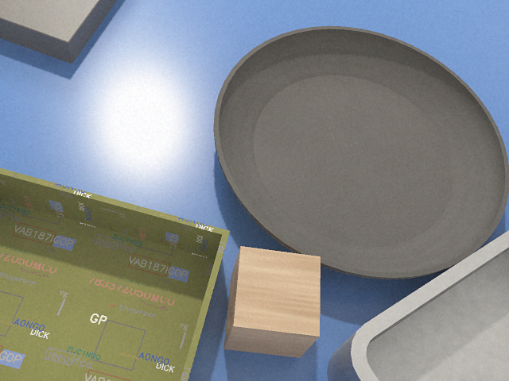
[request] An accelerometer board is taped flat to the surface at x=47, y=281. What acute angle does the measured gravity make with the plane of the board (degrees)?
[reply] 90°.
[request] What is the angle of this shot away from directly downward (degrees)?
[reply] 32°.
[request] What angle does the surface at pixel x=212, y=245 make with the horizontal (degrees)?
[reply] 90°.
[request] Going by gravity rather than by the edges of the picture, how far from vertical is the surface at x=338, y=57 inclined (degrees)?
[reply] 62°.
